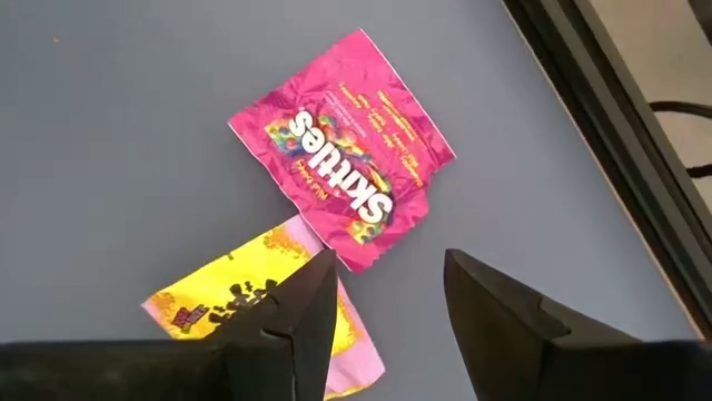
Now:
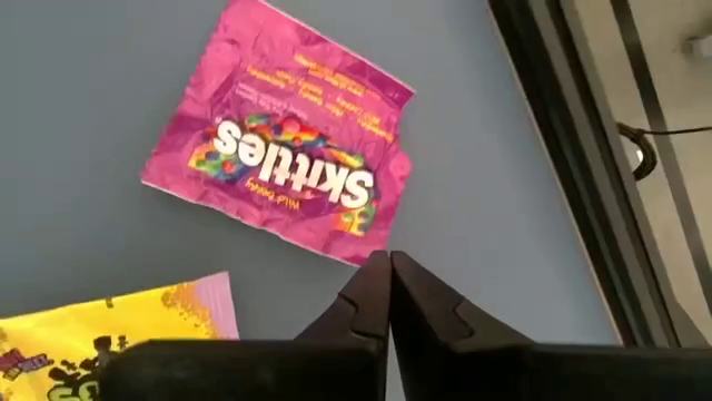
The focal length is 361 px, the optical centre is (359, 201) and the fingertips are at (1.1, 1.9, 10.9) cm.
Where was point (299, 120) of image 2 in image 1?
[358, 136]
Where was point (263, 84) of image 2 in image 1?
[345, 99]
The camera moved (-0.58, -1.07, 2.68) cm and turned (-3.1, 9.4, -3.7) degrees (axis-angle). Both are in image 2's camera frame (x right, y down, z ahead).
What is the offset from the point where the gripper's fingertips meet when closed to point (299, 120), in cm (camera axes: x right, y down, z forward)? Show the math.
In image 1: (358, 136)
Lens distortion: small
Without the rotation = (358, 136) rotated by (3.1, -9.4, 3.7) degrees = (303, 113)
Parallax in y = 113 - 120 = -7 px, too small to triangulate
Estimated depth ≈ 12.6 cm
Right of the camera = (x - centre x) · depth / focal length = (299 - 359) · 12.6 / 361 = -2.1 cm
Down from the camera = (y - centre y) · depth / focal length = (120 - 201) · 12.6 / 361 = -2.8 cm
Offset = (right, down, depth) - fingertips = (-2.1, -2.8, 12.6) - (1.1, 1.9, 10.9) = (-3.2, -4.7, 1.7) cm
Between the fingers? no
